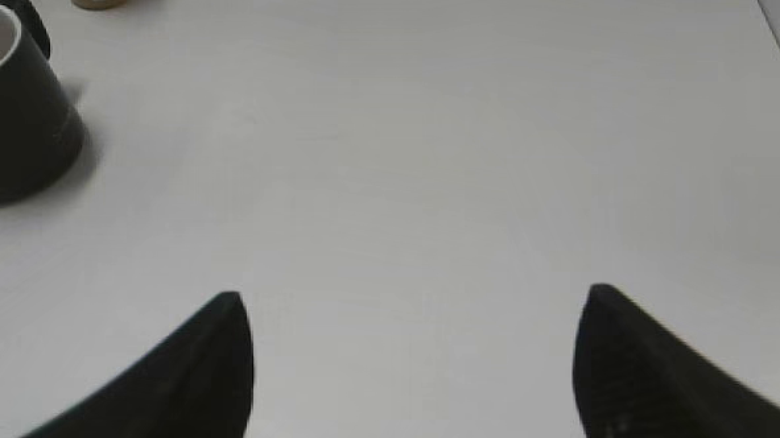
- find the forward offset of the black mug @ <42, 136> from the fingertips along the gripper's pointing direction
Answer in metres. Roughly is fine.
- Moving straight along its axis, the tool tip reaches the level of the black mug @ <42, 136> after 0.27 metres.
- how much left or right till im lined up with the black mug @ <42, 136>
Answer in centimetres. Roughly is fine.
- Lining my fingers up with the black mug @ <42, 136> takes a sideways move of 21 centimetres to the left.
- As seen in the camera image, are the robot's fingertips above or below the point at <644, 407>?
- The robot's fingertips appear above the point at <644, 407> in the camera image.
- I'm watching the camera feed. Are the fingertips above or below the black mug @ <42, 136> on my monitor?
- In the image, the fingertips are below the black mug @ <42, 136>.
